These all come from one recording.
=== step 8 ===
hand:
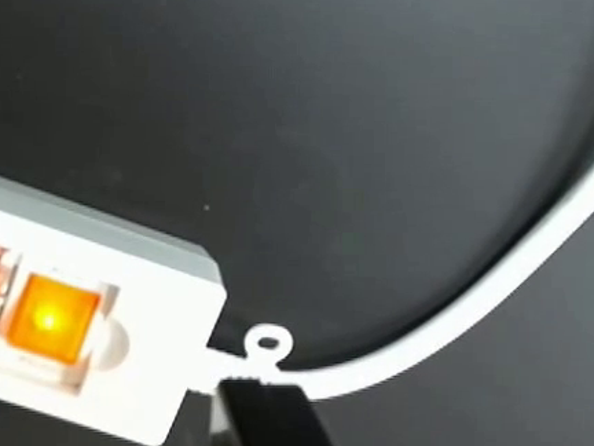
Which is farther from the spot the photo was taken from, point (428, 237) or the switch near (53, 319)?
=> Point (428, 237)
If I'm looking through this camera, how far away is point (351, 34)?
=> 288 millimeters
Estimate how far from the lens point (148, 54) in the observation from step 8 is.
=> 277 millimeters
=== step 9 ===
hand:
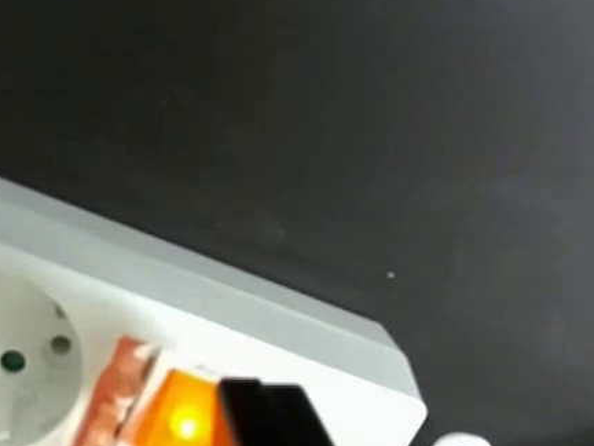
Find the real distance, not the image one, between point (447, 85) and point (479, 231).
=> 33 millimeters
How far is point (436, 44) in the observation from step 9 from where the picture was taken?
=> 220 millimeters
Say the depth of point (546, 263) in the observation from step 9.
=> 239 millimeters
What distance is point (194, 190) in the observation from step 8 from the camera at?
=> 289 millimeters
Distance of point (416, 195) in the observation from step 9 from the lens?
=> 229 millimeters
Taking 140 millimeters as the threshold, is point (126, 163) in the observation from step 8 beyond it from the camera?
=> Yep
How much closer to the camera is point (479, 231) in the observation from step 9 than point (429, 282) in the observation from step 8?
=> 79 millimeters
